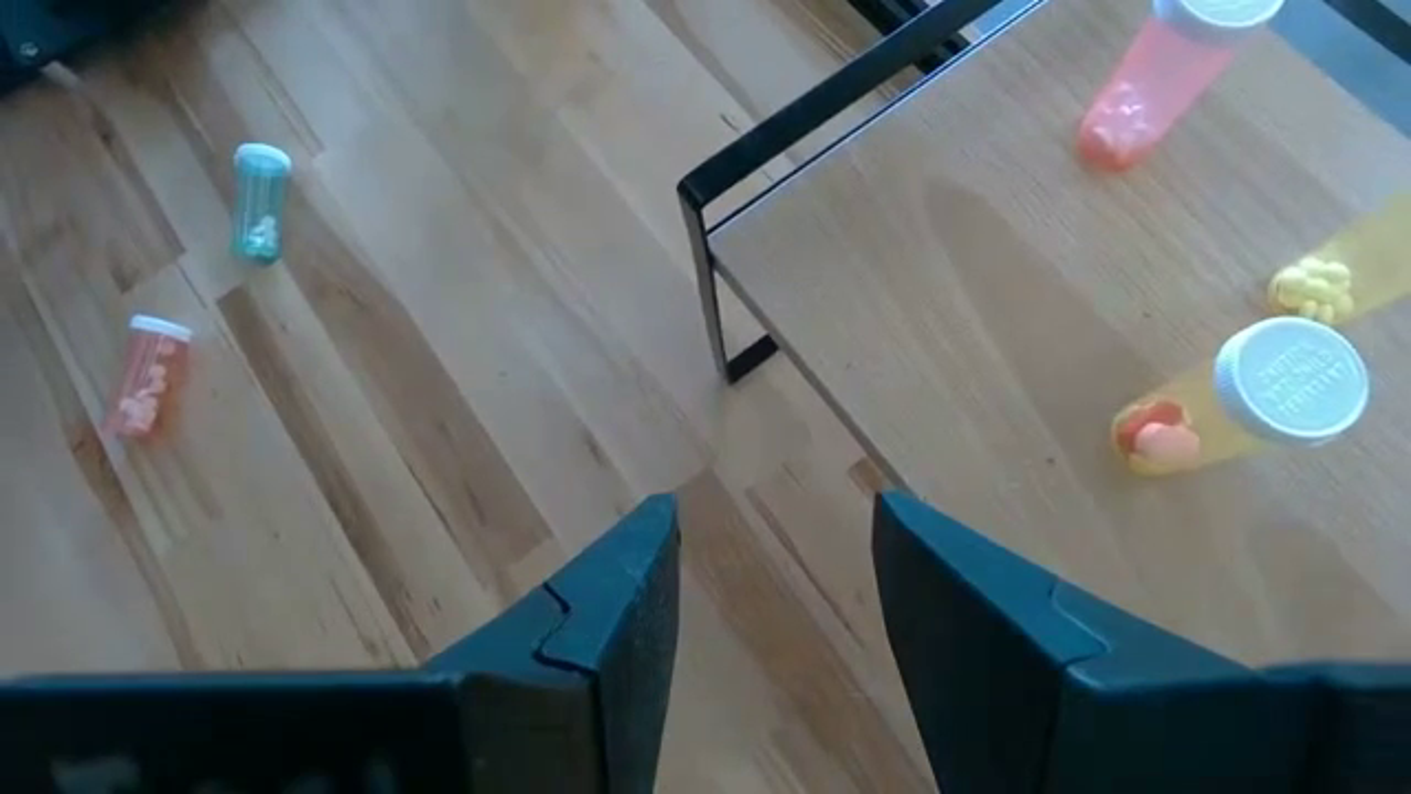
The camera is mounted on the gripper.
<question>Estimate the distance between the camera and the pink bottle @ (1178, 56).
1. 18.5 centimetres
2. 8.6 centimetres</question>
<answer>1</answer>
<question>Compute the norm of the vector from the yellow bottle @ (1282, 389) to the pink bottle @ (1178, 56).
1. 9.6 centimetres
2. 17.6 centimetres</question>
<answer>1</answer>
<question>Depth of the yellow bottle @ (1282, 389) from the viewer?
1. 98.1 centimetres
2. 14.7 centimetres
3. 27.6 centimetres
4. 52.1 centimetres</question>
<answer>2</answer>
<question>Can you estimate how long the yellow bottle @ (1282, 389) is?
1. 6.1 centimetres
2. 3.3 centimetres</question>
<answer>1</answer>
